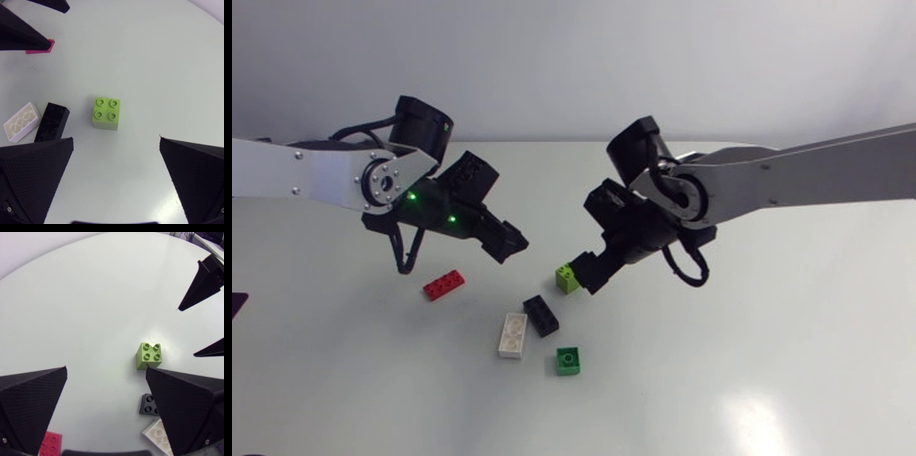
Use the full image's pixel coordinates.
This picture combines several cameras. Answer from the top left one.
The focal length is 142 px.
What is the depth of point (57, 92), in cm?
21.7
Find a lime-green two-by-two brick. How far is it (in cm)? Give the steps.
Pixel: (107, 114)
Edge pixels: (92, 112), (118, 115)
Apparent span = √((118 - 92)² + (115 - 112)²) = 26 px
True span ≈ 3.1 cm
Depth = focal length × true span / apparent span = 142 × 3.1 / 26 = 16.9 cm
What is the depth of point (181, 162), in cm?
7.8
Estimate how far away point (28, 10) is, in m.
0.331
